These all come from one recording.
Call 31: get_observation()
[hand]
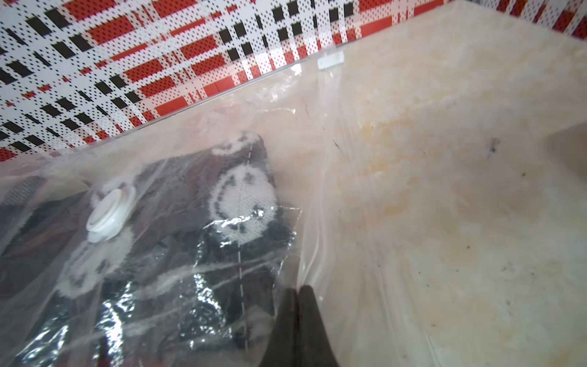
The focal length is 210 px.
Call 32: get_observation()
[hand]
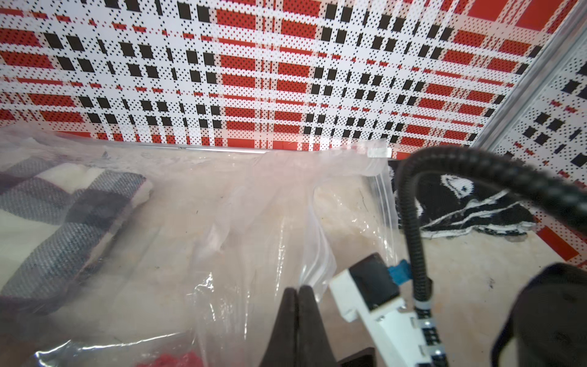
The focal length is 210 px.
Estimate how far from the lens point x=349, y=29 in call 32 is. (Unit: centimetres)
40.5 cm.
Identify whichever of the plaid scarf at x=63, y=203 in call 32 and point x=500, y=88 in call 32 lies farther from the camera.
Point x=500, y=88 in call 32.
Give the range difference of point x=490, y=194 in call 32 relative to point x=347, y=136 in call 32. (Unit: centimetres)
-17.4 cm.
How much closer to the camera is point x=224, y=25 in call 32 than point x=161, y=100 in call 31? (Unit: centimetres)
7.5 cm.
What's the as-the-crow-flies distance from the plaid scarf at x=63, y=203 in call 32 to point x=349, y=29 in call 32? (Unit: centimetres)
52.1 cm.
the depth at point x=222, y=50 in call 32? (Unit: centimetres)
40.2 cm.
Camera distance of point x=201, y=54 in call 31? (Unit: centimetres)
41.2 cm.
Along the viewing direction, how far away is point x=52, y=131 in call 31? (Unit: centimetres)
43.0 cm.
